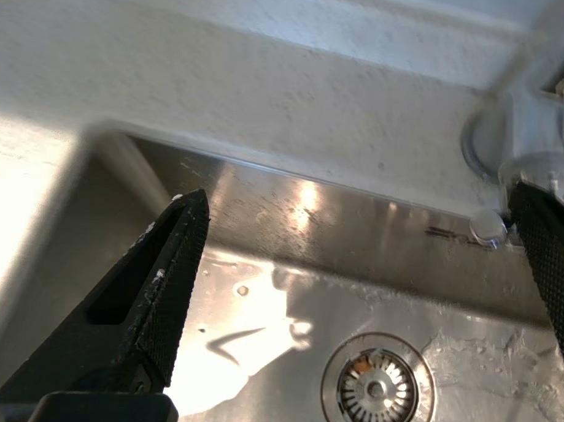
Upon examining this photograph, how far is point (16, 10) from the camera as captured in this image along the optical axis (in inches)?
11.71

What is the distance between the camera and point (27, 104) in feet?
0.904

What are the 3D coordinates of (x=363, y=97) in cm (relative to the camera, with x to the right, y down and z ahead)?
(5.9, -8.2, 28.3)

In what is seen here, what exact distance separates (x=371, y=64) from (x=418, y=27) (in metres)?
0.044

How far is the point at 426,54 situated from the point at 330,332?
293mm

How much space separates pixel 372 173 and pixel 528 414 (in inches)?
13.77

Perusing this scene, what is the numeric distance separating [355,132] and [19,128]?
216mm

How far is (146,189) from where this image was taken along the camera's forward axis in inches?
12.93

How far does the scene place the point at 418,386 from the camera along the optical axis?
413mm

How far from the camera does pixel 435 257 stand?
1.074 feet

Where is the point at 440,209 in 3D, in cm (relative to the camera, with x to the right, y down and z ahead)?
(10.7, -0.1, 26.0)

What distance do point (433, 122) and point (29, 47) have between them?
283mm

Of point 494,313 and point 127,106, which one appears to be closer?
point 127,106

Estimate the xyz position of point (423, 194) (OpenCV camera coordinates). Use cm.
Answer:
(9.6, -1.1, 26.2)

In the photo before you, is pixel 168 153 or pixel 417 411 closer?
pixel 168 153

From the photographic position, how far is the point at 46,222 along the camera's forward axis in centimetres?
25.6

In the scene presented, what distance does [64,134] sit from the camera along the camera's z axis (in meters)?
0.270

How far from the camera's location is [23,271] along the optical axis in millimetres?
246

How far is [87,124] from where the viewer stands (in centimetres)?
27.4

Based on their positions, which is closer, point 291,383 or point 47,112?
point 47,112

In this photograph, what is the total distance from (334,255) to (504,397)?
0.252 m
